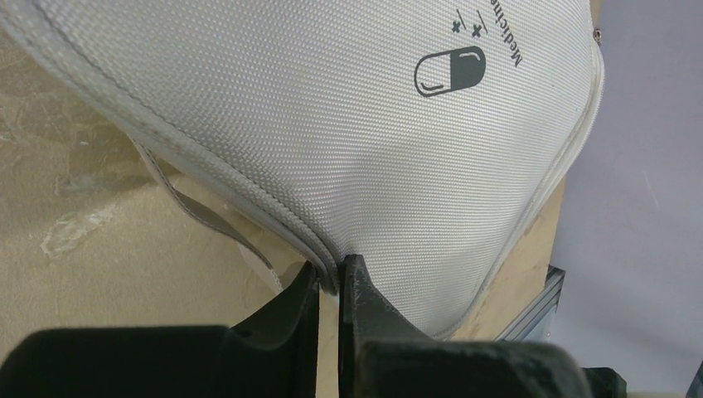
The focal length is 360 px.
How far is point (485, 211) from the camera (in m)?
0.178
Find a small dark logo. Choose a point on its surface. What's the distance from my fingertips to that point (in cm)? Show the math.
Where the fingertips would meet: pixel (338, 262), depth ≈ 14.8 cm
Small dark logo: pixel (450, 70), depth ≈ 14.5 cm
Forward = object depth − fingertip depth = 14.5 − 14.8 = -0.3 cm
Right of the fingertips ≈ 4.6 cm
Down from the fingertips ≈ -7.9 cm
Distance = √(forward² + right² + down²) = √((-0.3)² + 4.6² + (-7.9)²) = 9.1 cm
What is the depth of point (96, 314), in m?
0.171
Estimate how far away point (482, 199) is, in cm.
17.5
